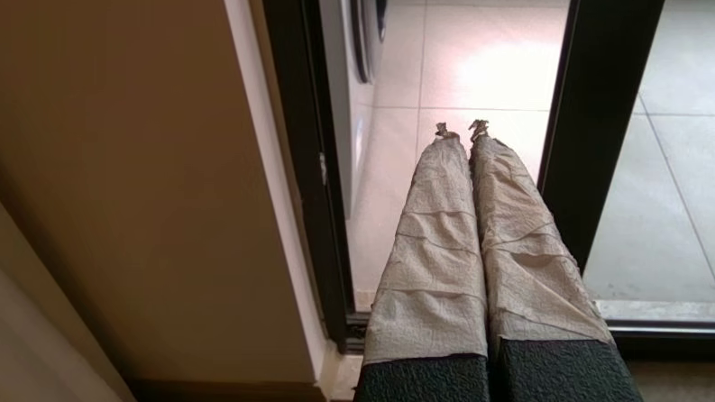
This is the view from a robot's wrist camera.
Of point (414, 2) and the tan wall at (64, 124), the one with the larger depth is point (414, 2).
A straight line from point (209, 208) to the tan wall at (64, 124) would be 0.205 m long.
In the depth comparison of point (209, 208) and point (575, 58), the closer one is point (575, 58).
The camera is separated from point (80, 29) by 0.642 m.
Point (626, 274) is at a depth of 1.305 m.
